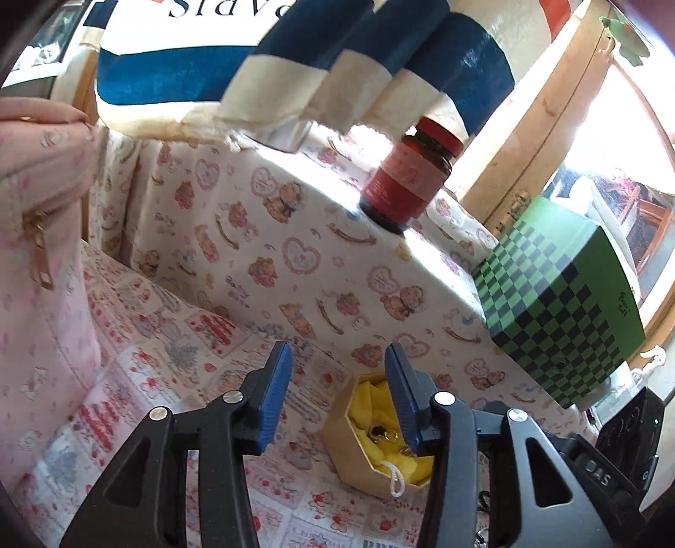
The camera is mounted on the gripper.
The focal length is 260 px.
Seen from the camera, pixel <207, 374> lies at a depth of 0.194 m.
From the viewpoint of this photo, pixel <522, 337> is 0.168 m away.
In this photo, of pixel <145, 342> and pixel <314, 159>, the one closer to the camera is pixel <145, 342>.
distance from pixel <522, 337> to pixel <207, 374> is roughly 0.266 m
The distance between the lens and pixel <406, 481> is 0.150 m.
